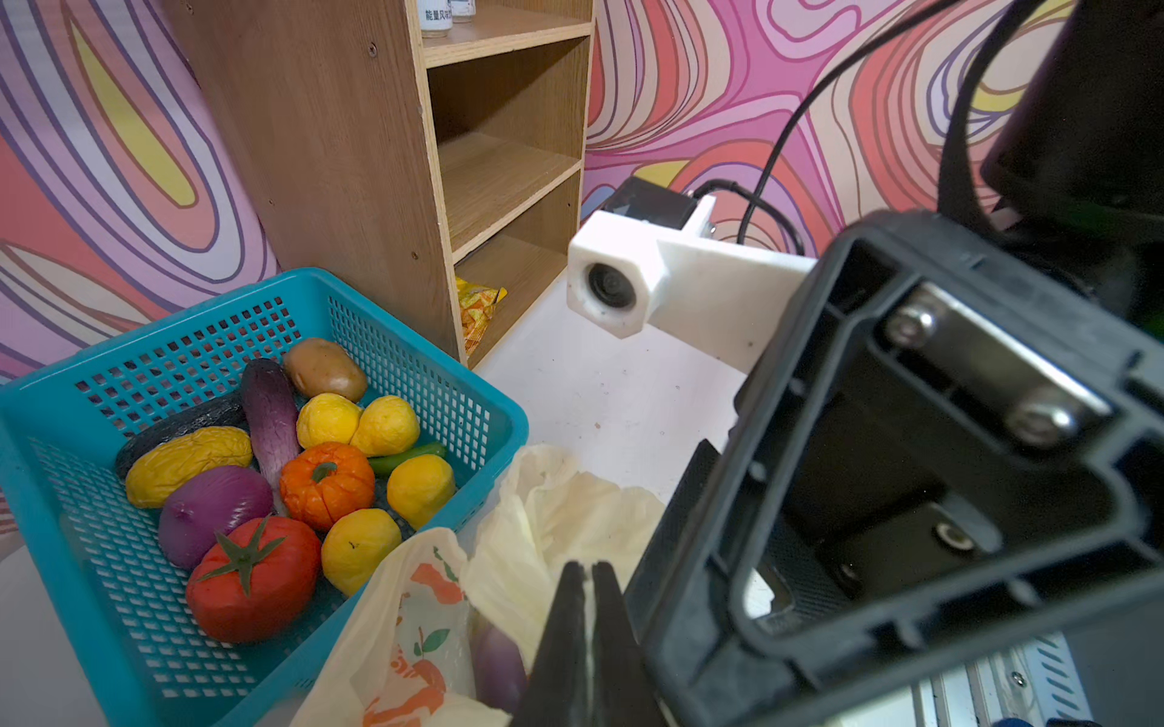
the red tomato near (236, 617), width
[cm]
7.6 centimeters
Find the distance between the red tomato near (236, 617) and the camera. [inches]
10.6 inches
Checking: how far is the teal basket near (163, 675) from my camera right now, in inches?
8.9 inches
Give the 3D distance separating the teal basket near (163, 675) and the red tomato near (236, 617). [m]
0.045 meters
